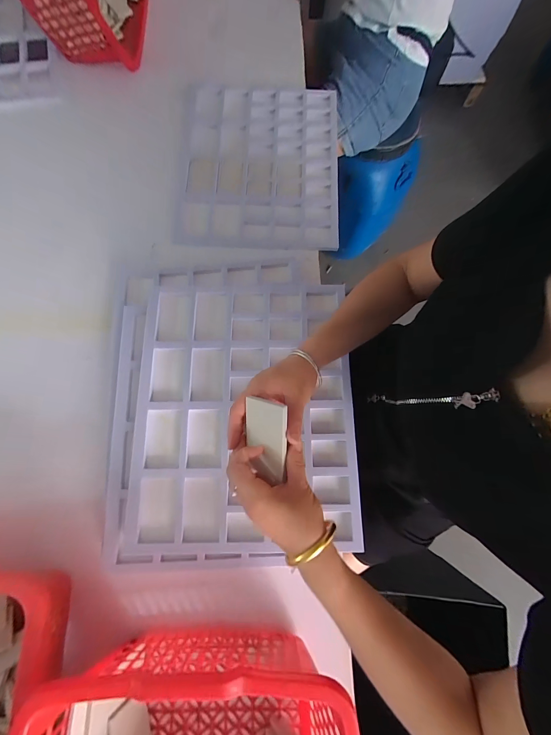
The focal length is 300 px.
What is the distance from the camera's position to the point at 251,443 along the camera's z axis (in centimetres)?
34.9

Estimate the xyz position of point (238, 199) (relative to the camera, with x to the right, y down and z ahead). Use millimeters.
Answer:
(-77, -351, 621)

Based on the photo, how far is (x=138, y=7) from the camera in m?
0.726

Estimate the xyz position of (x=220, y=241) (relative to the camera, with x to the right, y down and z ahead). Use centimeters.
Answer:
(-11.3, -26.0, 61.2)

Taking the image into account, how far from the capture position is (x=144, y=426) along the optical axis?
47.7 centimetres

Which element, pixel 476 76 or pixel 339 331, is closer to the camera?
pixel 339 331

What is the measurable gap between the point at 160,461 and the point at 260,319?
0.282 meters

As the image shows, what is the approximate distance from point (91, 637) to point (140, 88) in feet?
3.725

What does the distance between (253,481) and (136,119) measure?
3.288ft

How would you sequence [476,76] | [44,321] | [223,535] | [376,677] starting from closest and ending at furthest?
[376,677] → [223,535] → [44,321] → [476,76]

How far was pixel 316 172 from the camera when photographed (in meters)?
0.647

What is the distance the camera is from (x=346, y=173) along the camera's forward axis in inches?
36.71

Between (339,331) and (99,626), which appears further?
(99,626)

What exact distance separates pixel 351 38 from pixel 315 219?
18.94 inches

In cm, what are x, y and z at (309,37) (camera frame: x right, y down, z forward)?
(8.5, -83.3, 75.1)

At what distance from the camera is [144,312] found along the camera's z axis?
1.717 feet

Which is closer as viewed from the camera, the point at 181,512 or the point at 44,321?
the point at 181,512

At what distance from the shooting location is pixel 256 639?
1.466 feet

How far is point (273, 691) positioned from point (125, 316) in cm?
54.7

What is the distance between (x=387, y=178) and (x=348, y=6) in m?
0.414

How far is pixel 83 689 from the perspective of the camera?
31.2 cm

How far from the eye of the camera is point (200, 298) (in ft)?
1.706

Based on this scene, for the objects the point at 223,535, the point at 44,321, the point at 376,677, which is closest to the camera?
the point at 376,677
